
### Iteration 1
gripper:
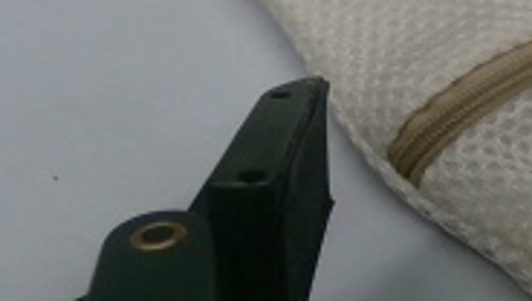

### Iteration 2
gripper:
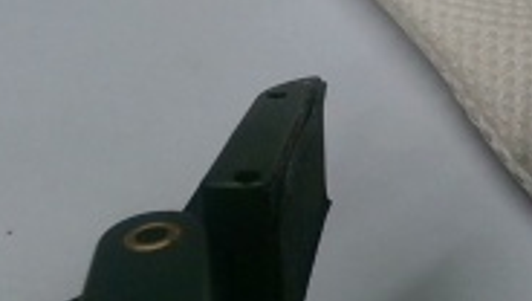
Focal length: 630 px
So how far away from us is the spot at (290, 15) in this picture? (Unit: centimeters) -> 18.2 cm.
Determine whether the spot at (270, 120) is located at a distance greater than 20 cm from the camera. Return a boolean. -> False
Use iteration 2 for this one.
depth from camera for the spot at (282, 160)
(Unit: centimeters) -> 7.9 cm.
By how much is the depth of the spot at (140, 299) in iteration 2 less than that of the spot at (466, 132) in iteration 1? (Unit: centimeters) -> 7.8 cm.
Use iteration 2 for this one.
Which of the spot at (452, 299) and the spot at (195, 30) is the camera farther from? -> The spot at (195, 30).
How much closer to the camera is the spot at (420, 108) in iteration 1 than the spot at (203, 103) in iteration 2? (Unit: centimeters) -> 2.6 cm.
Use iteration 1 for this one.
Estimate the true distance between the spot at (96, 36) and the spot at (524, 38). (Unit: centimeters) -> 11.3 cm.
